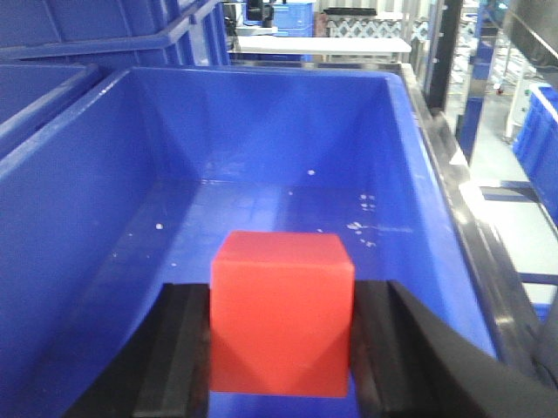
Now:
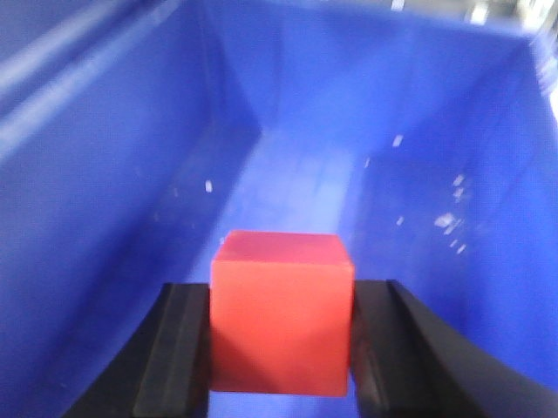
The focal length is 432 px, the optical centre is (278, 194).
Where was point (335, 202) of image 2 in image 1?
[266, 224]
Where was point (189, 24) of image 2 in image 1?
[131, 99]
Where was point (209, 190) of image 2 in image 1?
[160, 228]
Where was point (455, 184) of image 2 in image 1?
[360, 200]
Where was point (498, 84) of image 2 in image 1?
[372, 117]
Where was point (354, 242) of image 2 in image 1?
hidden
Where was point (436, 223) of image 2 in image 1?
[348, 227]
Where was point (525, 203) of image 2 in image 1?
[393, 189]
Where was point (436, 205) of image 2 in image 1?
[348, 217]
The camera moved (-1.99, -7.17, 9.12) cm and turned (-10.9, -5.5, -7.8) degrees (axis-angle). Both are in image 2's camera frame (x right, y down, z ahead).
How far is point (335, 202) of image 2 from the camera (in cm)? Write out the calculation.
In image 1: (266, 224)
Lens distortion: small
With the camera's turn undone = (266, 224) rotated by (10.9, 5.5, 7.8) degrees = (309, 143)
Parallax in y = 143 - 202 = -59 px
Pixels from centre = 143 - 194 = -51 px
Depth = (focal length * move down - pixels from centre * move ahead) / parallax = (432 * (-7.17) - (-51) * 9.12) / (-59) = (-3097.44 - (-465.12)) / (-59) = -2632.32 / (-59) = 44.6 cm
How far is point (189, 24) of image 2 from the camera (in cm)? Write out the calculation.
In image 1: (131, 99)
Lens distortion: small
With the camera's turn undone = (131, 99) rotated by (10.9, 5.5, 7.8) degrees = (188, -6)
Parallax in y = -6 - 24 = -30 px
Pixels from centre = -6 - 194 = -200 px
Depth = (focal length * move down - pixels from centre * move ahead) / parallax = (432 * (-7.17) - (-200) * 9.12) / (-30) = (-3097.44 - (-1824)) / (-30) = -1273.44 / (-30) = 42.4 cm
